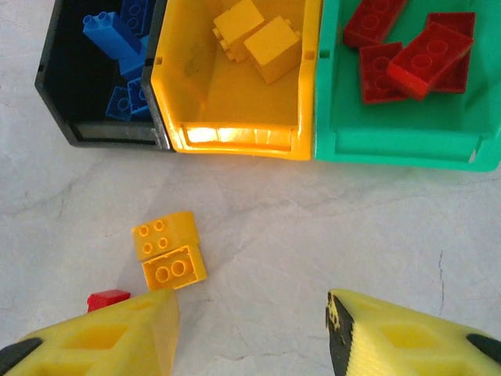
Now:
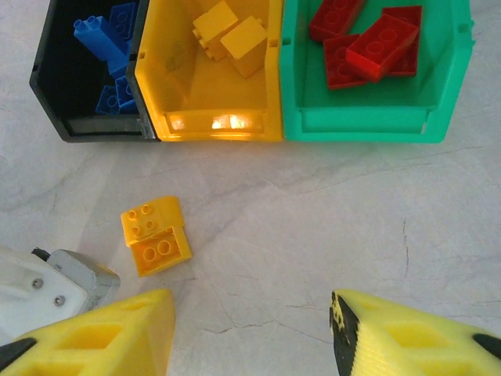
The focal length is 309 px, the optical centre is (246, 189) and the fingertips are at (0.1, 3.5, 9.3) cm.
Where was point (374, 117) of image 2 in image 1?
[418, 141]
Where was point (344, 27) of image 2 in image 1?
[383, 34]
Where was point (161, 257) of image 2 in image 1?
[175, 278]
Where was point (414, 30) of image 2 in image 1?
[467, 43]
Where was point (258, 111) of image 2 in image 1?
[286, 127]
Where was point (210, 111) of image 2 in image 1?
[232, 124]
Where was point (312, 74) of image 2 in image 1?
[344, 84]
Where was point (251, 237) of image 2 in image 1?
[272, 260]
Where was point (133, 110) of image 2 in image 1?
[146, 117]
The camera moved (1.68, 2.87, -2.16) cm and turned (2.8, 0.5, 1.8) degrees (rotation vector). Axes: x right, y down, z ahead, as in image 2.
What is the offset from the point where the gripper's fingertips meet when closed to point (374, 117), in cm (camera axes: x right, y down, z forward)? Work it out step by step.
Same point in image 1: (418, 141)
Lens distortion: small
Corrected for the turn = (418, 141) rotated by (-2.8, -0.5, -1.8) degrees = (412, 151)
Disparity in x = 412 - 374 = 38 px
Pixels from centre = 412 - 246 = 166 px
Depth = (focal length * move right - pixels from centre * move ahead) / disparity = (309 * 1.68 - 166 * (-2.16)) / 38 = (519.12 - (-358.56)) / 38 = 877.68 / 38 = 23.1 cm
Right of the camera = (x - centre x) * depth / focal length = (374 - 246) * 23.1 / 309 = 9.6 cm
Down from the camera = (y - centre y) * depth / focal length = (117 - 189) * 23.1 / 309 = -5.4 cm
From the fingertips = (right, down, depth) - fingertips = (9.6, -5.4, 23.1) - (0.1, 3.5, 9.3) = (9.5, -8.9, 13.8) cm
Between the fingers? no
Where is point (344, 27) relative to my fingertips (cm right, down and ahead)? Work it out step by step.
Same point in image 1: (383, 34)
Lens distortion: small
Corrected for the turn = (383, 34) rotated by (-2.8, -0.5, -1.8) degrees = (372, 49)
Disparity in x = 372 - 344 = 28 px
Pixels from centre = 372 - 246 = 126 px
Depth = (focal length * move right - pixels from centre * move ahead) / disparity = (309 * 1.68 - 126 * (-2.16)) / 28 = (519.12 - (-272.16)) / 28 = 791.28 / 28 = 28.3 cm
Right of the camera = (x - centre x) * depth / focal length = (344 - 246) * 28.3 / 309 = 9.0 cm
Down from the camera = (y - centre y) * depth / focal length = (27 - 189) * 28.3 / 309 = -14.8 cm
From the fingertips = (right, down, depth) - fingertips = (9.0, -14.8, 28.3) - (0.1, 3.5, 9.3) = (8.9, -18.3, 19.0) cm
Between the fingers? no
